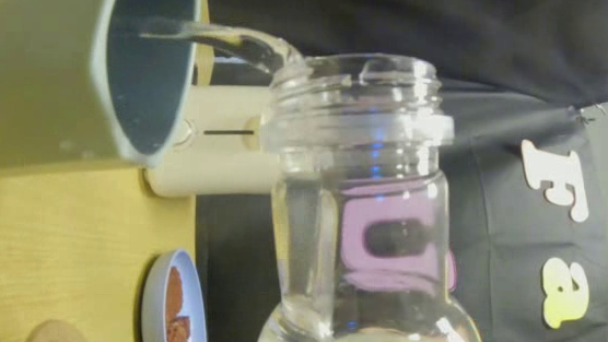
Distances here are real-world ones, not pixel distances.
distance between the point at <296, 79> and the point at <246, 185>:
30.9 centimetres.
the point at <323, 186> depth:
7.5 centimetres.
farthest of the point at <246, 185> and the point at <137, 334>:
The point at <246, 185>.
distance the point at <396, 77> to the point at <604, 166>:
175.5 centimetres.
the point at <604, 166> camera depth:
122.8 centimetres.
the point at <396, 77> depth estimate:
7.3 centimetres.
